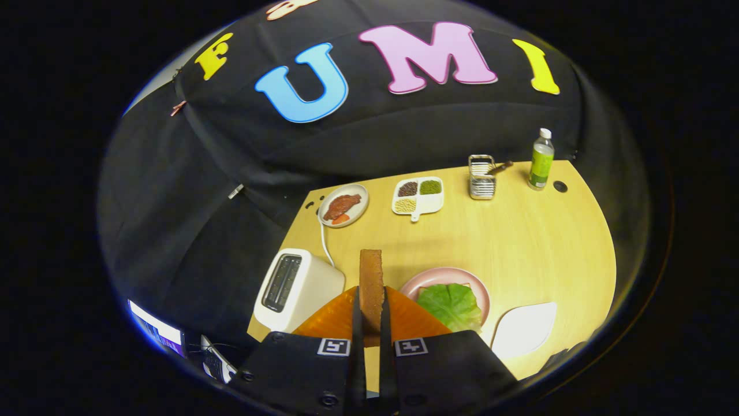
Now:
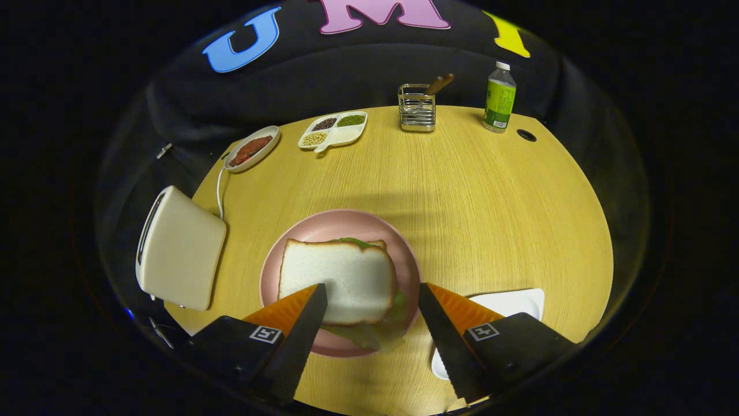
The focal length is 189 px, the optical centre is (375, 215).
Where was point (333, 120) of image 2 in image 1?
[414, 185]
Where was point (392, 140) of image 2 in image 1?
[465, 207]
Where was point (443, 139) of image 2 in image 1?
[500, 204]
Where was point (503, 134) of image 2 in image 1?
[542, 191]
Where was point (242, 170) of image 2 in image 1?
[341, 226]
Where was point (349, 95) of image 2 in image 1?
[419, 157]
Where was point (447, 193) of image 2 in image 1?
[504, 249]
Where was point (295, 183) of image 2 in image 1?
[399, 243]
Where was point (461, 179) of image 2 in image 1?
[512, 238]
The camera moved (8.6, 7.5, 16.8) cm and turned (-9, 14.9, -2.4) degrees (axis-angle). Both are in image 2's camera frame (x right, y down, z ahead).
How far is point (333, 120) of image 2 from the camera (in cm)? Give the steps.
In image 1: (414, 185)
Lens distortion: too large to triangulate
Depth by eye ≈ 43.6 cm
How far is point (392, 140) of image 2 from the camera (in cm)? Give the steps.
In image 1: (465, 207)
Lens distortion: too large to triangulate
Depth by eye ≈ 35.2 cm
